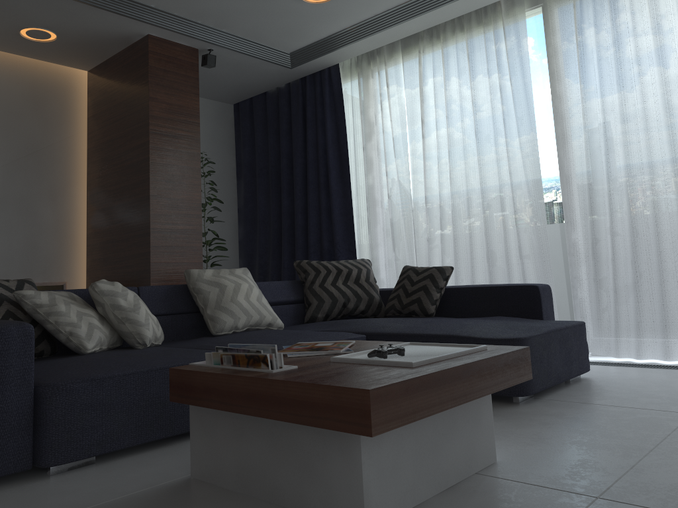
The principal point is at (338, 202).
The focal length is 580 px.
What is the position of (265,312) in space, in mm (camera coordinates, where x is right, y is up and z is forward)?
(-425, -644, 3398)

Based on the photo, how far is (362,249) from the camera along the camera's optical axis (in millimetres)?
5143

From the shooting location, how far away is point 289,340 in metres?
2.83

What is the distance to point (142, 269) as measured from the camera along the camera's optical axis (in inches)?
171

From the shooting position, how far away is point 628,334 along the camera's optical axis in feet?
11.9

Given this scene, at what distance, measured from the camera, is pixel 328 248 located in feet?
17.5

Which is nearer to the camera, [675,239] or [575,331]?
[575,331]

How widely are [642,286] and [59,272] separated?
4415 millimetres

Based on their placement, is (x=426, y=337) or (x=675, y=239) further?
(x=675, y=239)

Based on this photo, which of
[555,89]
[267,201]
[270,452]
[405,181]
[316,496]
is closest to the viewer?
[316,496]

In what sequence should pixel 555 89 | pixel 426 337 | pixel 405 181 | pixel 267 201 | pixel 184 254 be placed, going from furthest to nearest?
pixel 267 201, pixel 405 181, pixel 184 254, pixel 555 89, pixel 426 337

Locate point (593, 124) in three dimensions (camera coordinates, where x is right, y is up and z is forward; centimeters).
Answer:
(166, 51, 381)

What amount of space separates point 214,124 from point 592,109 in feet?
12.4

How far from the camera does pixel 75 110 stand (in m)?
5.21

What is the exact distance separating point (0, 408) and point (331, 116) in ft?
13.1

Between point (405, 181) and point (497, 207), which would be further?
point (405, 181)

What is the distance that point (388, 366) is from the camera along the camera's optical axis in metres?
1.59

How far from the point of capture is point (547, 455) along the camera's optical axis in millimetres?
1843

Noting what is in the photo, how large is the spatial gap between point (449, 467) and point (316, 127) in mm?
4218

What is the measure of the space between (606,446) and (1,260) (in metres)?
4.46

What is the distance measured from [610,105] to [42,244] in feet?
14.6

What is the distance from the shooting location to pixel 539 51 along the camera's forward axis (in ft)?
14.0

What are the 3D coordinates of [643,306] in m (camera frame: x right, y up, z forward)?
(1.84, -0.63, 3.54)
